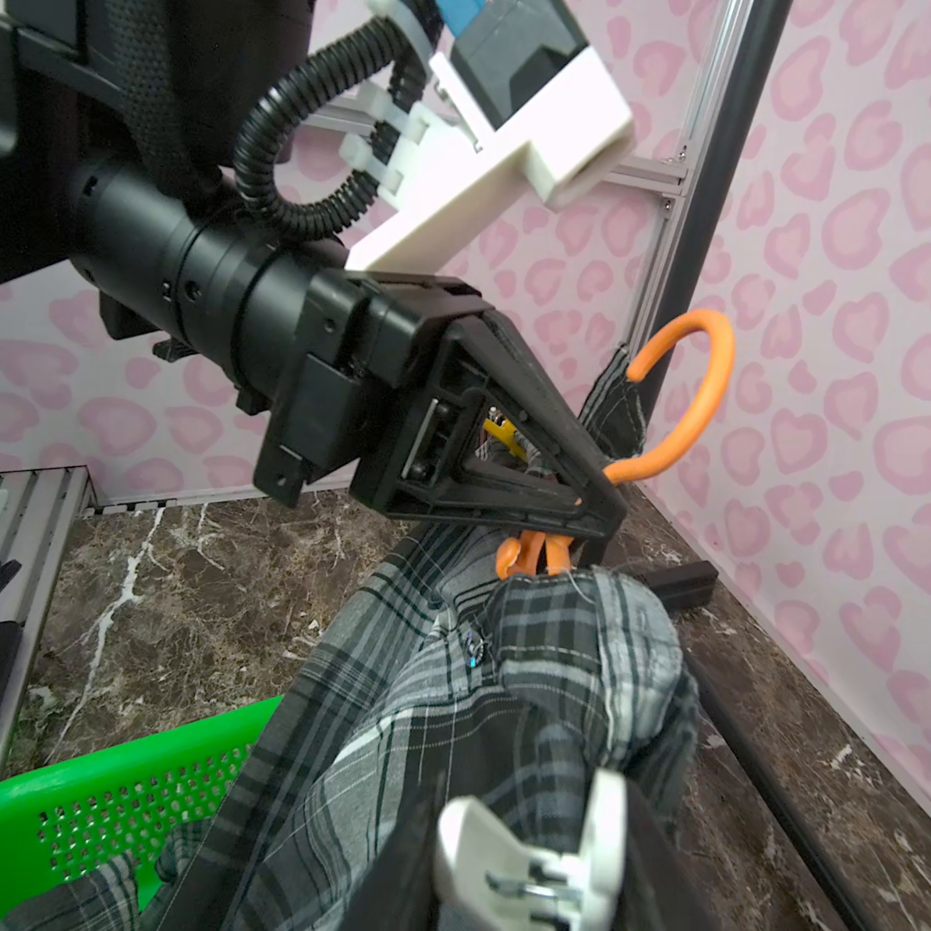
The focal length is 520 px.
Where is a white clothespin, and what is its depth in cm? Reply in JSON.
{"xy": [504, 880], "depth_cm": 7.1}
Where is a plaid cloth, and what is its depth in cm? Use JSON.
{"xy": [478, 682], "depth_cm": 15.7}
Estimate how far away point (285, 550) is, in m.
0.574
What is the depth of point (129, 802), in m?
0.303
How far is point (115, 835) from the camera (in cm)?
30.5
